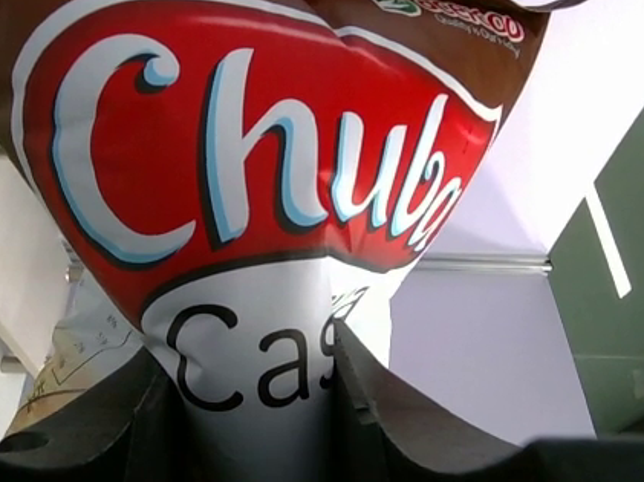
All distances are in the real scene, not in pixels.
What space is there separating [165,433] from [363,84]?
0.07 metres

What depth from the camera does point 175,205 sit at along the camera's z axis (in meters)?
0.10

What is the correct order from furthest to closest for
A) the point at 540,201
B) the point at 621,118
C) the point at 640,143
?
the point at 640,143
the point at 540,201
the point at 621,118

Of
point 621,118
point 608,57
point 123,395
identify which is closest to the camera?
point 123,395

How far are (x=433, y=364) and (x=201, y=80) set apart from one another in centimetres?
101.8

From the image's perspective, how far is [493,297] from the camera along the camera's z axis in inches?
45.31

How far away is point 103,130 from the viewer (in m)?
0.09

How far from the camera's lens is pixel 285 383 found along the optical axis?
0.10 meters

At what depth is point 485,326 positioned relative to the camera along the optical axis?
1.11 m

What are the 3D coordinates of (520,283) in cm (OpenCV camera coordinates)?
(37.8, 8.3, 117.6)

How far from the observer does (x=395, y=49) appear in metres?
0.12

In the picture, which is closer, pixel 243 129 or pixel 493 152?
pixel 243 129

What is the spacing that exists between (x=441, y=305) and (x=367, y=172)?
1.05m

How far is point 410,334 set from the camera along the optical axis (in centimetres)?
109.3

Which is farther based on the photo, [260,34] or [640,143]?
[640,143]

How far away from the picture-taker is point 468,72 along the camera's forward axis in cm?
13.5

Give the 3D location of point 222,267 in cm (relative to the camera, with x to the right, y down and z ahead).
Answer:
(-1.7, 0.4, 10.0)

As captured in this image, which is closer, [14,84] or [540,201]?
[14,84]

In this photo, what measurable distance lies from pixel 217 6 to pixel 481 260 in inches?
44.26

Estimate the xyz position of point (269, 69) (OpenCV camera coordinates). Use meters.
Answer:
(-0.009, -0.029, 0.102)

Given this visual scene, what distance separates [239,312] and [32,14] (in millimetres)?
60

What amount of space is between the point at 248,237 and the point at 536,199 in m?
1.04

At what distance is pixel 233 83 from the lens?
0.325ft
